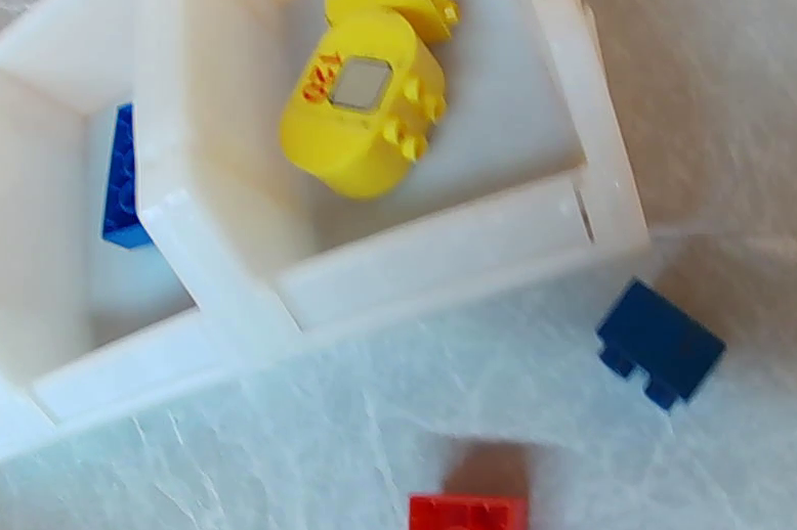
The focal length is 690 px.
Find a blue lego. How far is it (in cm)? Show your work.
Pixel: (659, 341)
Opposite edges: (632, 377), (683, 311)
Size in pixels = √((683 - 632)² + (377 - 311)²) = 83 px
Real size ≈ 2.3 cm
Depth = focal length · real size / size in pixels = 690 · 2.3 / 83 = 19.1 cm
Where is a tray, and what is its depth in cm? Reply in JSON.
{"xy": [419, 263], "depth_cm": 19.4}
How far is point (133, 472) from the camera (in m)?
0.268
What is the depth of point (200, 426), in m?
0.259
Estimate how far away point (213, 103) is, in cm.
20.0
